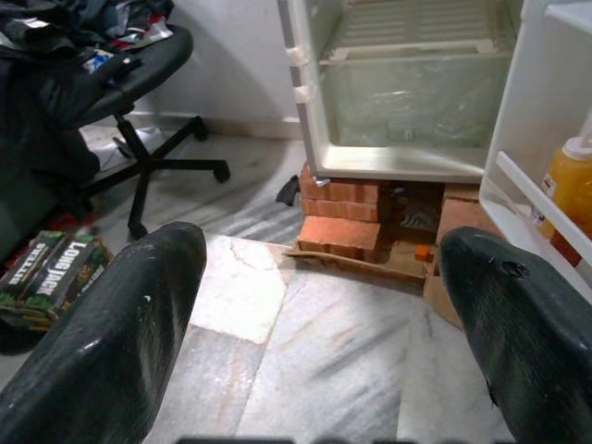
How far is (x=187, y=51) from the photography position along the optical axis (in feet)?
3.312

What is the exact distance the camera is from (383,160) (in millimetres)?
854

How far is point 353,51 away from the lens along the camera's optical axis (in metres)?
0.752

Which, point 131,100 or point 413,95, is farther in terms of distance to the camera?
point 131,100

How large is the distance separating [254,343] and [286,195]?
47.1 centimetres

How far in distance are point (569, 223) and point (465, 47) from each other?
40.2cm

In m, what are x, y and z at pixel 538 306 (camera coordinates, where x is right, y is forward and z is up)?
(0.040, 0.062, -0.014)

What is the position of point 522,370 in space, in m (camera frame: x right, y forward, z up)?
(0.041, 0.068, -0.027)

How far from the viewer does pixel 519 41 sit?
469 mm

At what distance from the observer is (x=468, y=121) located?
786 millimetres

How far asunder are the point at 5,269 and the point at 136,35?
718 millimetres

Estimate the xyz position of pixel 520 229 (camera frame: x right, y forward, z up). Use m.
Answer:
(0.329, 0.554, -0.010)

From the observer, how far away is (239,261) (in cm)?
101.4

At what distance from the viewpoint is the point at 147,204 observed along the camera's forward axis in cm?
124.1

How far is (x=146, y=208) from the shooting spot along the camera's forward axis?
1.228 meters

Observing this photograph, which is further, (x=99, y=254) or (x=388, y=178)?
(x=99, y=254)

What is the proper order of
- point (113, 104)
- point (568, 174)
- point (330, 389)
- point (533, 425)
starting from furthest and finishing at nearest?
1. point (113, 104)
2. point (330, 389)
3. point (568, 174)
4. point (533, 425)

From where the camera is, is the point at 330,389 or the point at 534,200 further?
the point at 330,389

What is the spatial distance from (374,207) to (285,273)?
0.277m

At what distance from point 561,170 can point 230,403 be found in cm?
71.5

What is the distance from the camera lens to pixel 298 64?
27.93 inches

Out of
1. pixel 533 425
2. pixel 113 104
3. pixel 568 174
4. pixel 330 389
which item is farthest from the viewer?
pixel 113 104

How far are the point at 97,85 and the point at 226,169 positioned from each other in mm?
444
